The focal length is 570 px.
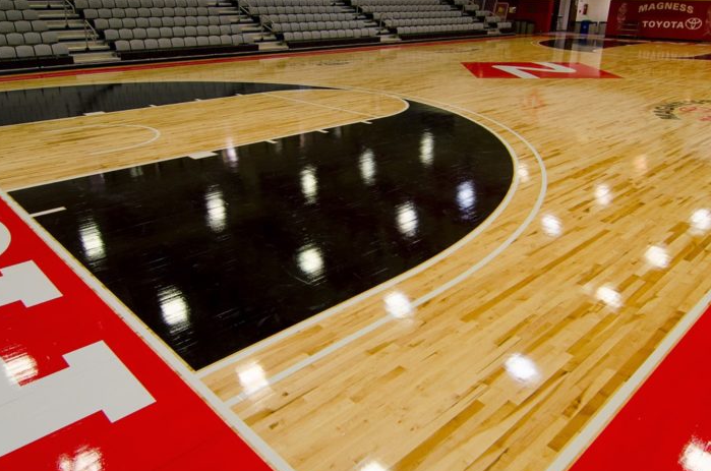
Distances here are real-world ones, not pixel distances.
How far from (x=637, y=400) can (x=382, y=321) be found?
3.39 ft

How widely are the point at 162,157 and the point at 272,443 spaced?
3.77 meters

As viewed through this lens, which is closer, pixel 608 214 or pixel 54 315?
pixel 54 315

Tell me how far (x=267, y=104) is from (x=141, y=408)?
5.97 m

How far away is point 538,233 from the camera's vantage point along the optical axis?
3.55m

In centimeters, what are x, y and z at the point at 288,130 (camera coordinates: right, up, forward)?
(-72, 111, 605)

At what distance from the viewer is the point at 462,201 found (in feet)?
13.3

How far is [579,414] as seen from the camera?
6.65ft

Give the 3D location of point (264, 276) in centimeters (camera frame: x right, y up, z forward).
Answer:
(-47, -21, 296)

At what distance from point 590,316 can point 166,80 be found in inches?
334

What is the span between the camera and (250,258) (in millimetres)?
3148

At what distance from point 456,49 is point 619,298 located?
1336 centimetres

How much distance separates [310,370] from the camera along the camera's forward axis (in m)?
2.22

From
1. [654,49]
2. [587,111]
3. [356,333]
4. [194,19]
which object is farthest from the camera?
[654,49]

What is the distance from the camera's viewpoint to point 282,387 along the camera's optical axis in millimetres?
2122

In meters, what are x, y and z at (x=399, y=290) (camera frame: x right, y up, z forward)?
(0.21, -0.27, 2.84)

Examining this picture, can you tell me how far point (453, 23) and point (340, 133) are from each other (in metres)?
14.0

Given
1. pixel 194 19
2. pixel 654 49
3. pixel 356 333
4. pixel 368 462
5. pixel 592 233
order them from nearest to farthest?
pixel 368 462 < pixel 356 333 < pixel 592 233 < pixel 194 19 < pixel 654 49

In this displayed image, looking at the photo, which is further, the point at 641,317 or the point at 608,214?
the point at 608,214

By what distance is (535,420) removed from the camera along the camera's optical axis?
200cm

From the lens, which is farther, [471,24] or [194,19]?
[471,24]

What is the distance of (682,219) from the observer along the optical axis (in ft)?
12.6

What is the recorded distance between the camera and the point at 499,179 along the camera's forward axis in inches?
179
